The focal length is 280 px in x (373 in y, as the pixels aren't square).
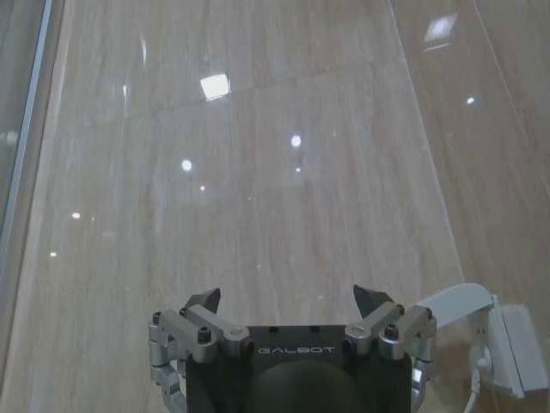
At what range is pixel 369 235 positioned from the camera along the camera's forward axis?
0.631 meters

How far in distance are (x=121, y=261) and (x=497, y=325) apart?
2.591 feet

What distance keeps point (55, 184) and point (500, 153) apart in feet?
3.518

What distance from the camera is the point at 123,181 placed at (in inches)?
30.28

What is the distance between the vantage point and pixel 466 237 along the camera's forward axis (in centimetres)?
56.3

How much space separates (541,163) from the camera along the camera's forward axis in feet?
1.227

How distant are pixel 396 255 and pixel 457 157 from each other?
0.643 feet

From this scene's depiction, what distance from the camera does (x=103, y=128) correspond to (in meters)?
0.831

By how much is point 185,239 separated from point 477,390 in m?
0.640

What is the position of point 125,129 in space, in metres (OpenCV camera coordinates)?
(-0.448, -0.181, 0.819)

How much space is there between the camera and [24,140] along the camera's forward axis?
812mm

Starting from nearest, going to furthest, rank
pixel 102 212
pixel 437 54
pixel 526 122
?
pixel 526 122 < pixel 437 54 < pixel 102 212

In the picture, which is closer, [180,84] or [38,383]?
[38,383]

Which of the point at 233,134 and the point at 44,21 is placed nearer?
the point at 233,134

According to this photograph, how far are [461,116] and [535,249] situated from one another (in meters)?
0.231

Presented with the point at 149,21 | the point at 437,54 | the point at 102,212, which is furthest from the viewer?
the point at 149,21

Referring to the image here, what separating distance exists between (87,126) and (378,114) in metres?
0.856

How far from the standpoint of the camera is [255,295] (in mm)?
630

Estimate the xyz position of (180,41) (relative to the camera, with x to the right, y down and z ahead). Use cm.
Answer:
(-30.4, -40.5, 88.2)

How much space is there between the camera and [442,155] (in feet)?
2.061

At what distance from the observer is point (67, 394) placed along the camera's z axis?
24.15 inches

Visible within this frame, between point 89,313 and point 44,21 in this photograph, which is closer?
point 89,313

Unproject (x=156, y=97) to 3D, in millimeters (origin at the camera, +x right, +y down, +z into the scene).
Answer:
(-360, -256, 835)
